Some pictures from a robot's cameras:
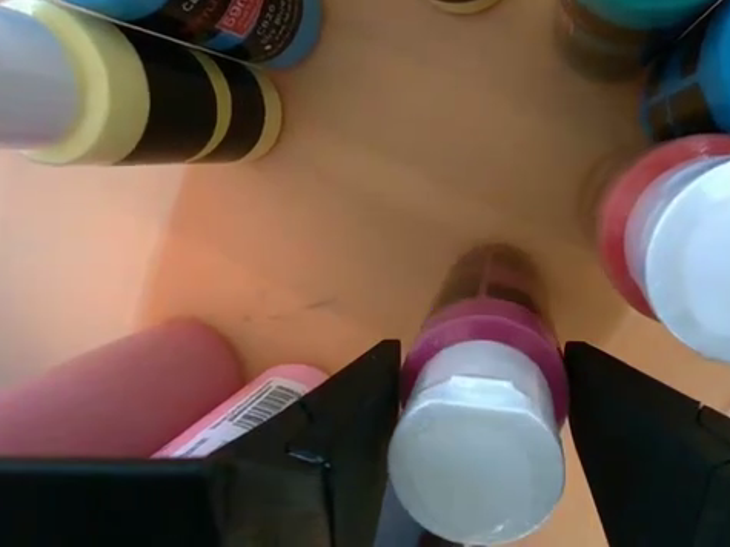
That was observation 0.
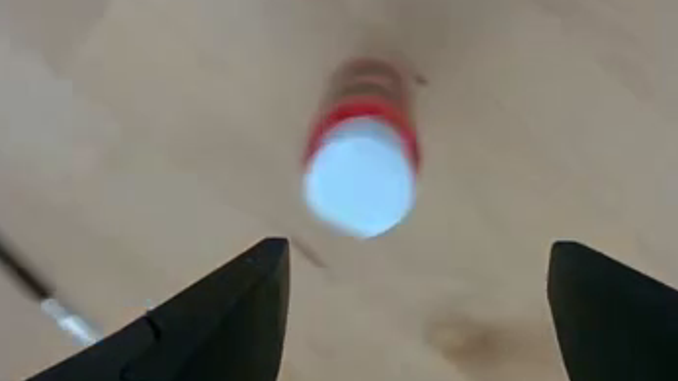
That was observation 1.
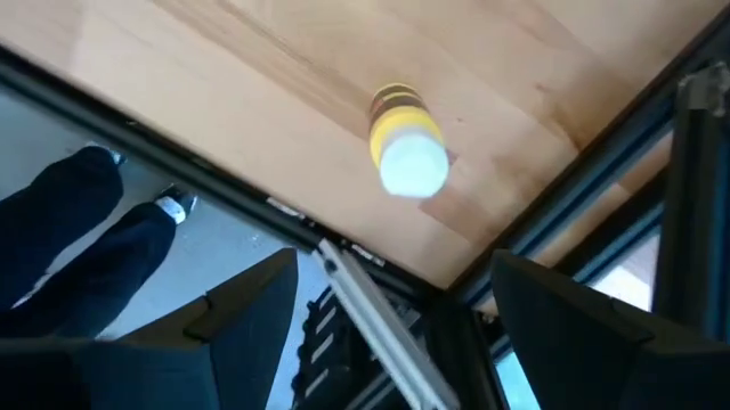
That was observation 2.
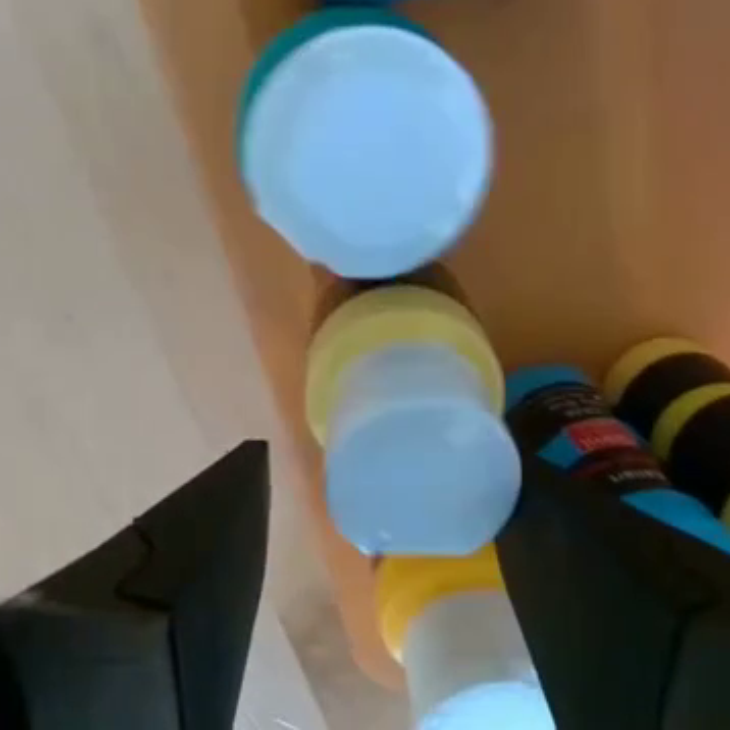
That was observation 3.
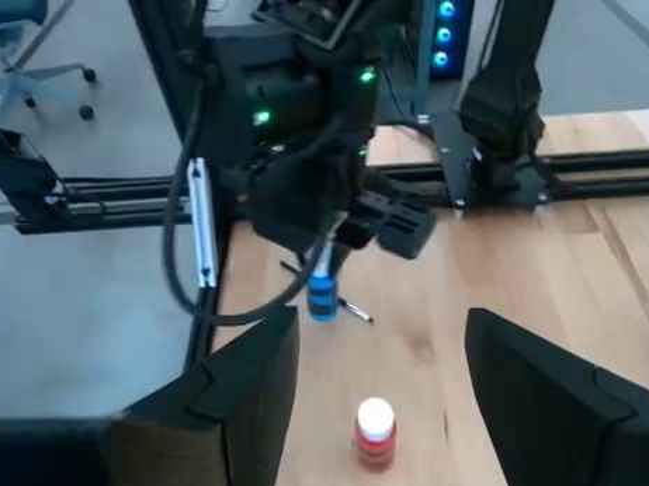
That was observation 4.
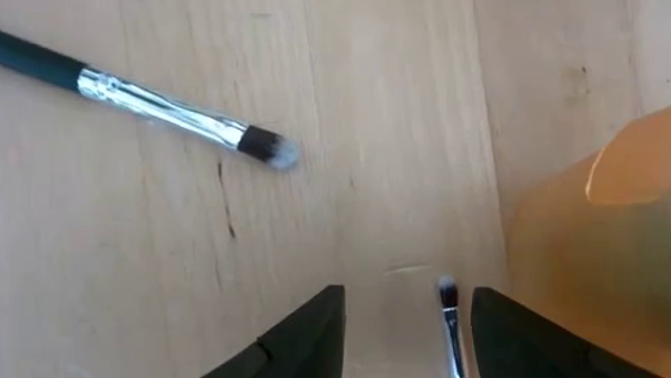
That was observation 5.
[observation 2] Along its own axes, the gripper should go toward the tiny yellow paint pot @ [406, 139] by 0.6cm to the right and 2.9cm up.
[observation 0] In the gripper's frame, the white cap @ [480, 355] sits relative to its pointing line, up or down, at 1.4cm up.
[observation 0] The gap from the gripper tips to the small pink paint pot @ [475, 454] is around 3.8cm.
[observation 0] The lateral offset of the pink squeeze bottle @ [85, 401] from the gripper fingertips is 10.9cm to the left.
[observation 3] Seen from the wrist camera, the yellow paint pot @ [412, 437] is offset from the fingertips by 0.1cm to the right.
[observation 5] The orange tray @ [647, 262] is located 5.3cm from the end effector's fingertips.
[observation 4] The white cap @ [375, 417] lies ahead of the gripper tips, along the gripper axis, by 17.5cm.
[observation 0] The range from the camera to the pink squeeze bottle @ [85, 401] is 13.9cm.
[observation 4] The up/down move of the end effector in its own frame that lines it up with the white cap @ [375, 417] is 17.9cm down.
